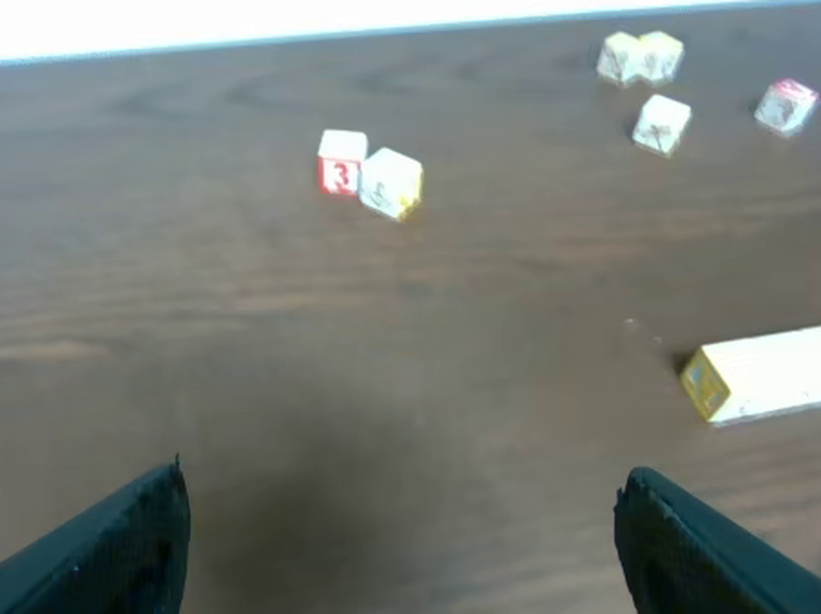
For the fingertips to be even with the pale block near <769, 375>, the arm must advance 17.0 centimeters.
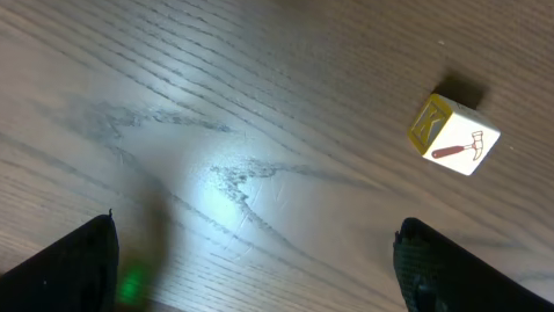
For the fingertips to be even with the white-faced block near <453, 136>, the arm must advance 10.0 centimeters.
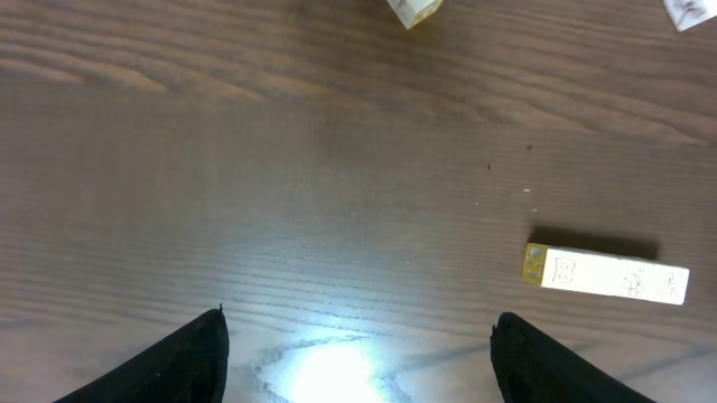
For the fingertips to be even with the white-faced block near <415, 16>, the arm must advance 23.3 centimeters.
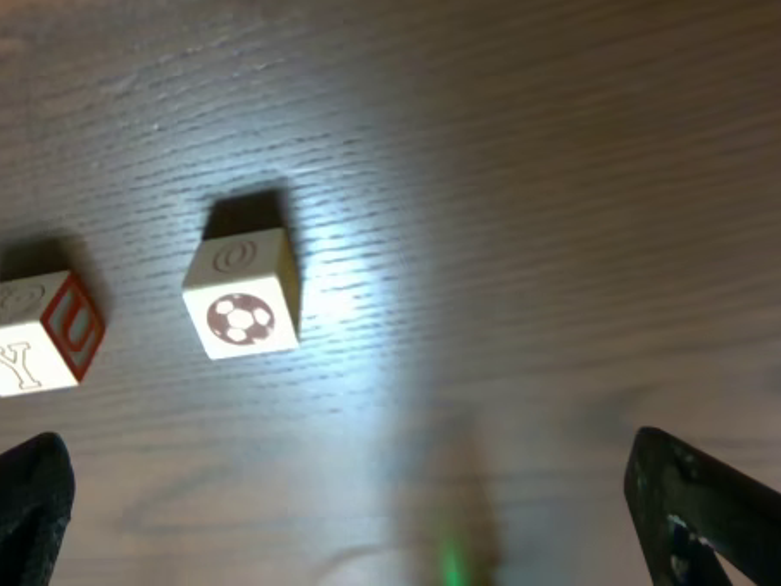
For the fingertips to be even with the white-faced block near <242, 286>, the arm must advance 7.9 centimeters.
